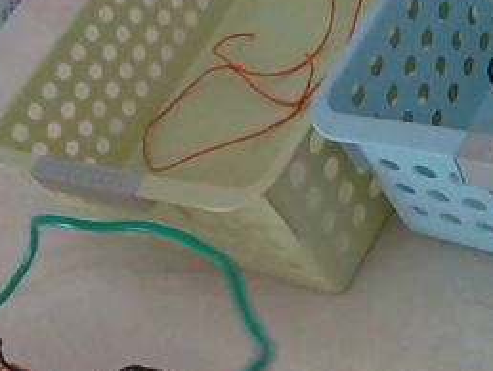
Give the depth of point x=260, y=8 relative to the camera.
It's about 494 millimeters away.
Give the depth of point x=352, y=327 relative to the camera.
It's about 311 millimeters away.
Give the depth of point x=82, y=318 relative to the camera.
It's about 400 millimeters away.
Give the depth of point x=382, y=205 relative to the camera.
It's about 330 millimeters away.
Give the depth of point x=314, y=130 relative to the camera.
It's about 280 millimeters away.
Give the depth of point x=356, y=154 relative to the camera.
It's about 285 millimeters away.
